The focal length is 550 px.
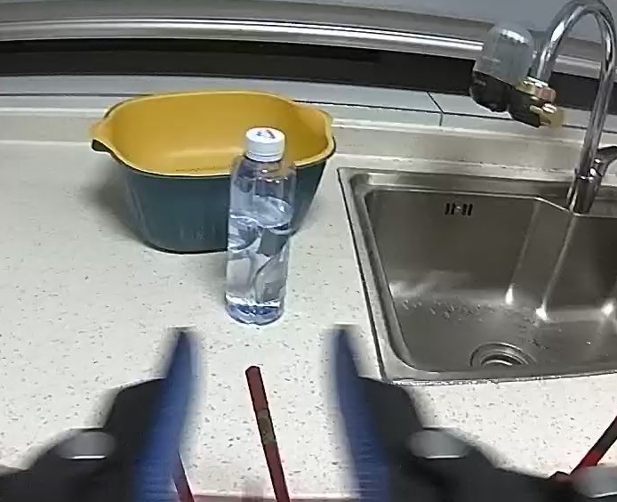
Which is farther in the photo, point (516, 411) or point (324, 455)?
point (516, 411)

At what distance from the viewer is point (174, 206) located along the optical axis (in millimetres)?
541

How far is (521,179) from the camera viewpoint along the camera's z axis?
2.811 feet

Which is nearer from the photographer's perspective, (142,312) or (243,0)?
(142,312)

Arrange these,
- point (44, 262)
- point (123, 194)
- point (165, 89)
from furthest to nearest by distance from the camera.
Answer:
point (165, 89), point (123, 194), point (44, 262)

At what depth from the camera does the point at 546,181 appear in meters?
0.863

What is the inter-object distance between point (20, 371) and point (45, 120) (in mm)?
512

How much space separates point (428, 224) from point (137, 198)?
0.461 m

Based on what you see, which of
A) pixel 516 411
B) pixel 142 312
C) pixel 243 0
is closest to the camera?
pixel 516 411

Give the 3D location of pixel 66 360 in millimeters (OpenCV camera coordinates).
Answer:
(-209, 100, 440)

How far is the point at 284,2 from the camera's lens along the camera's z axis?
0.763 m

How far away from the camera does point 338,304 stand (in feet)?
1.801

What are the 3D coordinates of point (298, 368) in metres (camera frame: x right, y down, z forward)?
(-0.008, 0.102, 0.470)

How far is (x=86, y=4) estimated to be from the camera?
0.736 m

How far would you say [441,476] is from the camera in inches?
3.33

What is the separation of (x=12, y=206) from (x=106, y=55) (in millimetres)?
329

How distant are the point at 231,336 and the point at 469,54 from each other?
0.595 m

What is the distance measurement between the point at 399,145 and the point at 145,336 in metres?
0.526

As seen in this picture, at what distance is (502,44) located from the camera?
58.9 cm

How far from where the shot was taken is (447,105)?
2.910 feet

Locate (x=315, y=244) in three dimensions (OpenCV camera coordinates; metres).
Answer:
(0.008, -0.008, 0.639)

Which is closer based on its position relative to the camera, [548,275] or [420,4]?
[420,4]

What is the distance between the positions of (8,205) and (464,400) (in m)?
0.588
